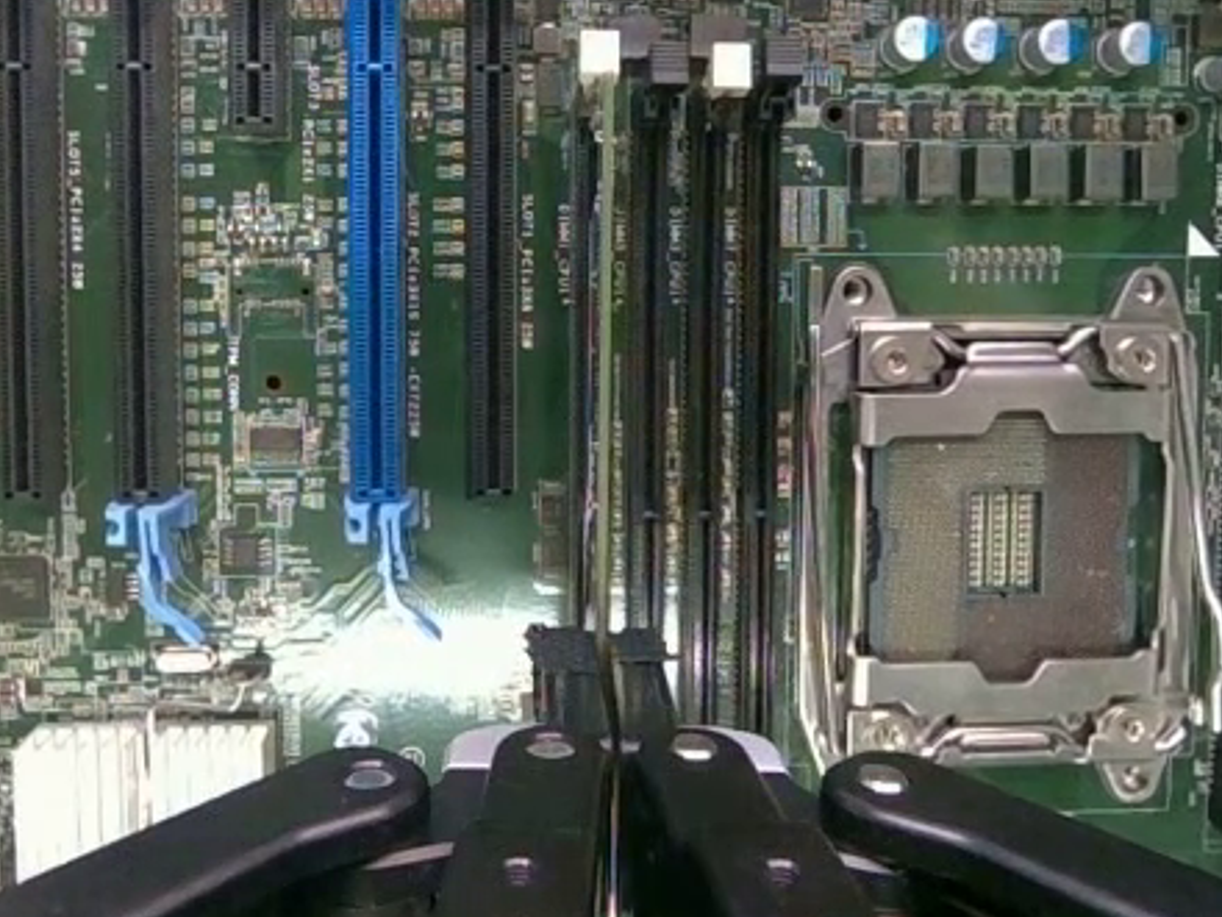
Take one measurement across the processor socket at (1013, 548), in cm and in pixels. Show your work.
Actual size: about 8.3 cm
Edge pixels: (1010, 760), (1018, 321)
Apparent size = sqrt((1018 - 1010)^2 + (760 - 321)^2) = 439 px
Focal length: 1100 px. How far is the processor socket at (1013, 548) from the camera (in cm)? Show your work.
Depth = focal length * actual size / apparent size = 1100 * 8.3 / 439 = 20.8 cm
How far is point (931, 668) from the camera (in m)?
0.203
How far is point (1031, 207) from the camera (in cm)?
20.6
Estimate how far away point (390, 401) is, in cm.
19.6
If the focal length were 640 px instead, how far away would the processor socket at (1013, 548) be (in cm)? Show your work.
Depth = focal length * actual size / apparent size = 640 * 8.3 / 439 = 12.1 cm
